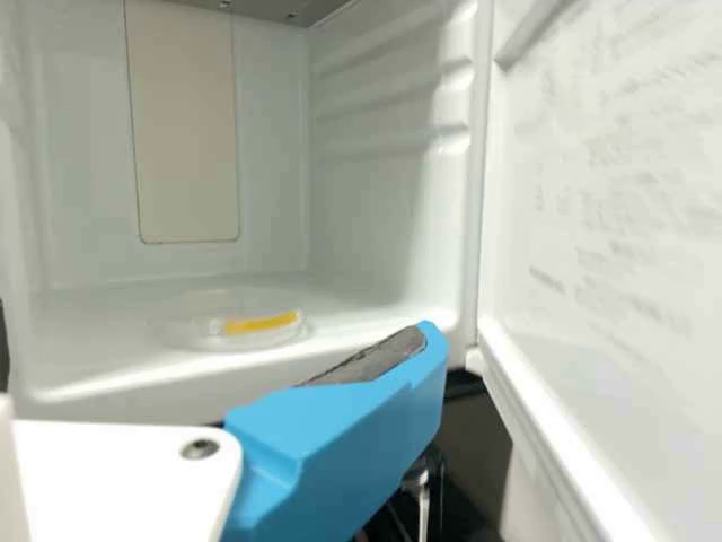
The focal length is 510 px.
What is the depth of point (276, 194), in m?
0.55
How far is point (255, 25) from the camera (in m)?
0.50
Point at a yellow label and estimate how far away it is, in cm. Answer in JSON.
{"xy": [260, 324], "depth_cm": 30.2}
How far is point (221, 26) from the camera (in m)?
0.48
